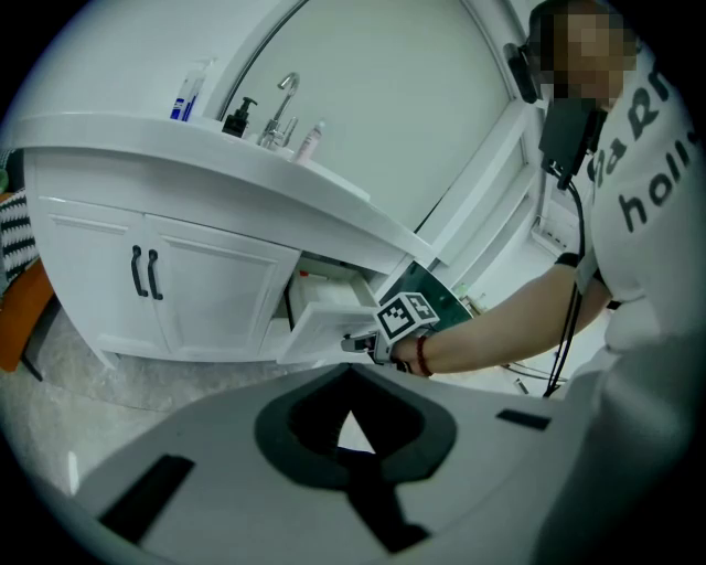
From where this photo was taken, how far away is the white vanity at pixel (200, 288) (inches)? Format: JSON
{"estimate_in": 11.0}
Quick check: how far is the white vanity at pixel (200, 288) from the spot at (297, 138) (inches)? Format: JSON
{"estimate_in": 31.2}
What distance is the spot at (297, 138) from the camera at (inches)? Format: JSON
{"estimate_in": 24.8}
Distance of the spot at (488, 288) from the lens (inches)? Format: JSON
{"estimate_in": 95.7}
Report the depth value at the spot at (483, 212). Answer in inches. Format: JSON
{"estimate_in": 63.3}
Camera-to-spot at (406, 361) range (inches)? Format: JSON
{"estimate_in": 10.2}
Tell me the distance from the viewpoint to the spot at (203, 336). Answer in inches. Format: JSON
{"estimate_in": 14.2}
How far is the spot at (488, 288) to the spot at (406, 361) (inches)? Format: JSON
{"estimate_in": 124.6}
